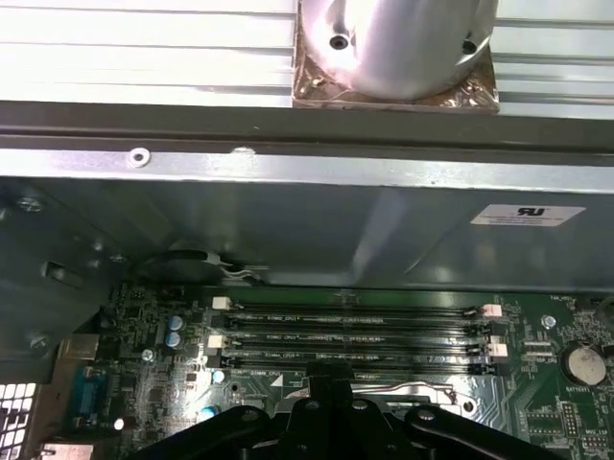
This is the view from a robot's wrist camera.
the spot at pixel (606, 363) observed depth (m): 0.215
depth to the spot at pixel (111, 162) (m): 0.085
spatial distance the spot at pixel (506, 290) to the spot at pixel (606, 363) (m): 0.067
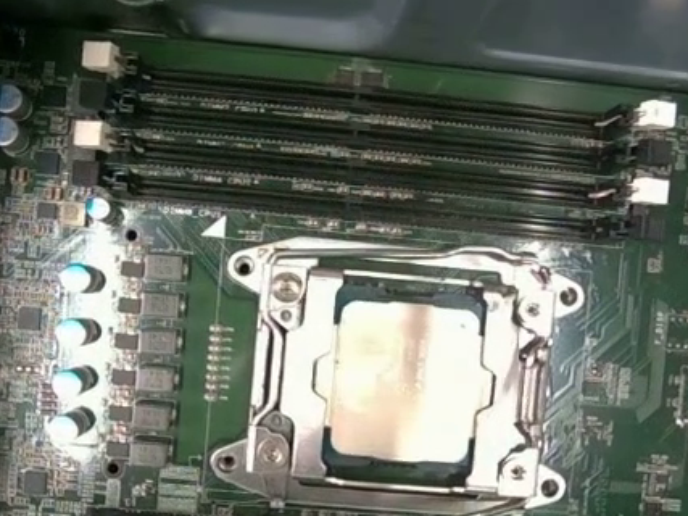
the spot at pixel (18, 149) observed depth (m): 0.176
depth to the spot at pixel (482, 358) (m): 0.182
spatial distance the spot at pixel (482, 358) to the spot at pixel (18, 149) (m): 0.144
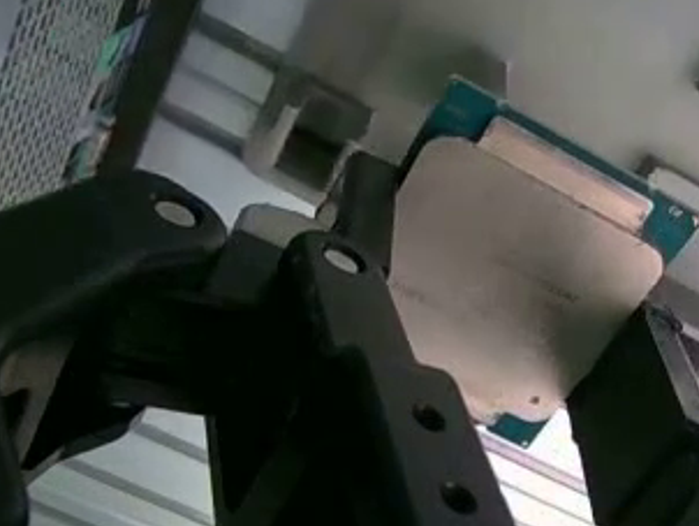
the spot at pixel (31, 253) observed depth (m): 0.090
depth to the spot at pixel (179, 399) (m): 0.107
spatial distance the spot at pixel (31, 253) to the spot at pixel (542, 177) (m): 0.075
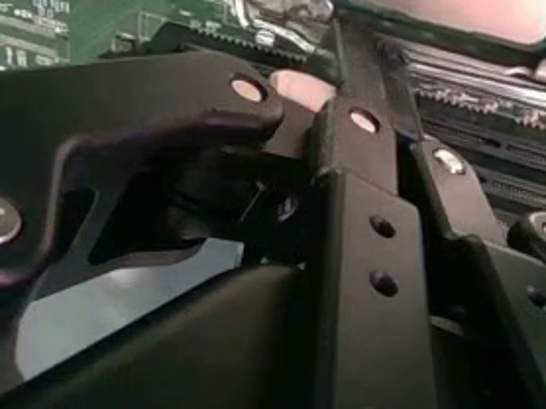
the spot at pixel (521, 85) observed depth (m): 0.151
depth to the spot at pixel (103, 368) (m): 0.069
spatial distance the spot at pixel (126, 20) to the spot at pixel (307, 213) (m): 0.092
